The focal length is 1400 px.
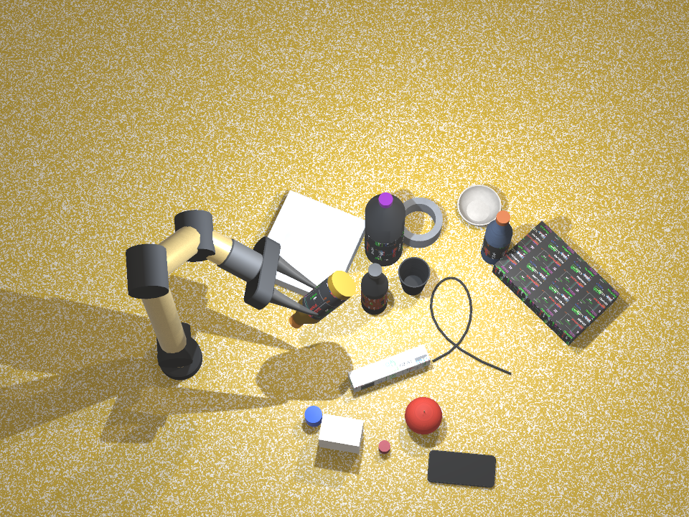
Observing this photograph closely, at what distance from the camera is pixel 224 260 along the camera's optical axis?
2761 mm

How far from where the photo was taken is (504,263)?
317.5 centimetres

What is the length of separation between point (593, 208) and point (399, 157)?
47.1 cm

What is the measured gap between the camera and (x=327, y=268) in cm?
318.3

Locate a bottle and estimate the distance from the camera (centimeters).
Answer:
[497, 238], 308.3 centimeters

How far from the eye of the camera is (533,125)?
3.343 metres

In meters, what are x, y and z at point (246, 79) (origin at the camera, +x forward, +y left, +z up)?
(3.392, 0.238, 0.435)

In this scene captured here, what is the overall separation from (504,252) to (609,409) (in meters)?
0.421

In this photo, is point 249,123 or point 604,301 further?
point 249,123

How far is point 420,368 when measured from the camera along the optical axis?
3.145 metres

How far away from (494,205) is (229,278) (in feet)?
2.100

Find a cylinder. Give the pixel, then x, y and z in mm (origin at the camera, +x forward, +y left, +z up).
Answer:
(384,446), at (3065, -87, -413)

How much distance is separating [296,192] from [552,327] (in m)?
0.676

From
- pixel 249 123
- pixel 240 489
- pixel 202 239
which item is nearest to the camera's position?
pixel 202 239

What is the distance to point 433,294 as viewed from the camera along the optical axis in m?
3.201

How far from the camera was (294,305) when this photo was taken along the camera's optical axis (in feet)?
9.258

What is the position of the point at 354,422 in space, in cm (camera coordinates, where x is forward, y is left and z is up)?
(302.6, -2.1, -35.5)

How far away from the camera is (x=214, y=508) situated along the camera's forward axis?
3.050 m

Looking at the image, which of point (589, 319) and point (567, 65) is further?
point (567, 65)
